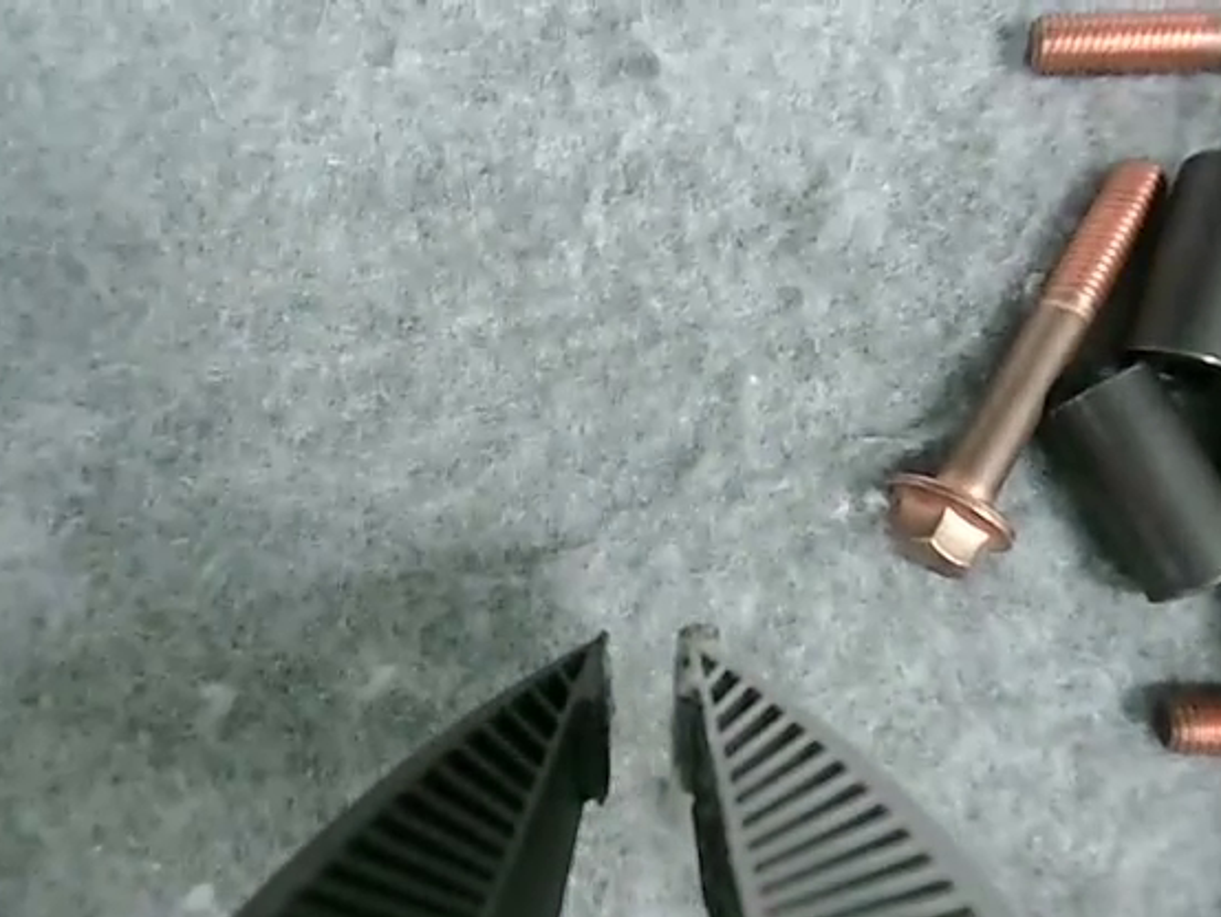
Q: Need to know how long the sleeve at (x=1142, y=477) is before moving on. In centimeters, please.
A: 3.4
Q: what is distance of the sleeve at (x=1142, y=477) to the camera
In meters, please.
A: 0.148
